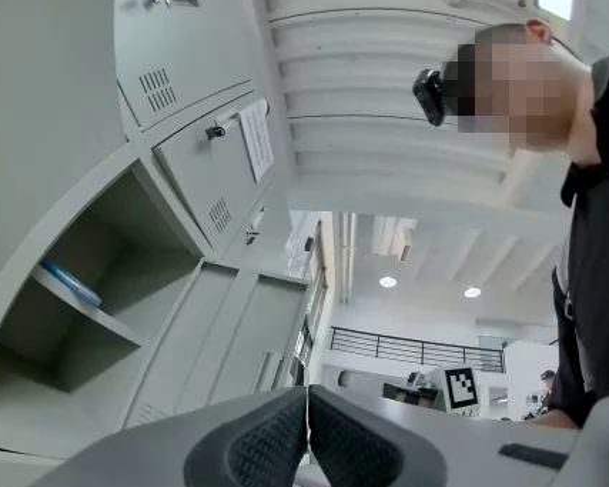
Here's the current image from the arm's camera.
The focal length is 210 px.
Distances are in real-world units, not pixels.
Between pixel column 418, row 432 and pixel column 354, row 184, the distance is 194 centimeters.
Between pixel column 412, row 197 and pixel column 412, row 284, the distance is 498 centimeters.
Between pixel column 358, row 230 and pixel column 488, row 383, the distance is 542 centimeters.
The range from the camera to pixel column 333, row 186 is 190 centimeters.
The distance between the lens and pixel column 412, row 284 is 579 centimeters.
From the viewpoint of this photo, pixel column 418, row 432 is 5 centimeters away.
